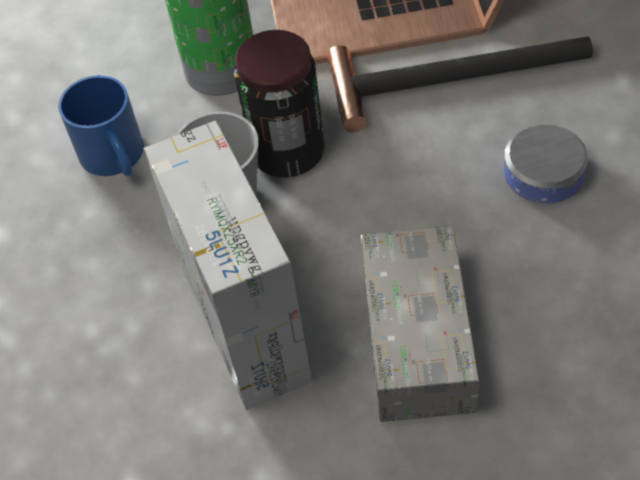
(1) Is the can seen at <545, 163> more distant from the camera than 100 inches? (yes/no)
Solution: no
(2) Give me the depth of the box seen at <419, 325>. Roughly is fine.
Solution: 40 inches
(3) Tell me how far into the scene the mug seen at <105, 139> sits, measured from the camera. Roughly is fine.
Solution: 46 inches
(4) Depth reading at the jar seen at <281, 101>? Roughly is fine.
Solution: 43 inches
